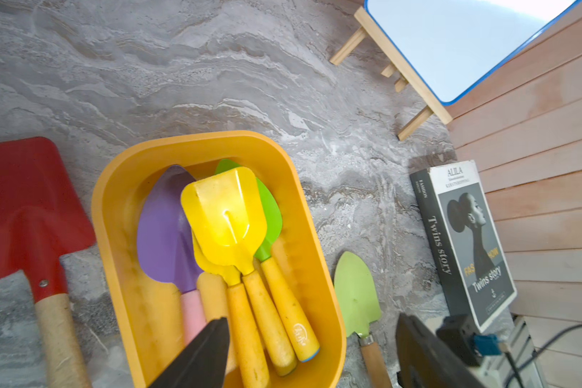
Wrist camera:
Along the tool axis, the storage box located at (468, 255) sits beyond the tool tip by 26.9cm.
For the fingers to line up with the storage box located at (468, 255), the hand should shift 27.7cm to the right.
The approach depth from the fingertips to the purple shovel located at (165, 235) is about 11.6cm.
In this image, the purple shovel located at (165, 235) sits on the gripper's left.
The yellow handle located at (296, 323) lies to the gripper's left.
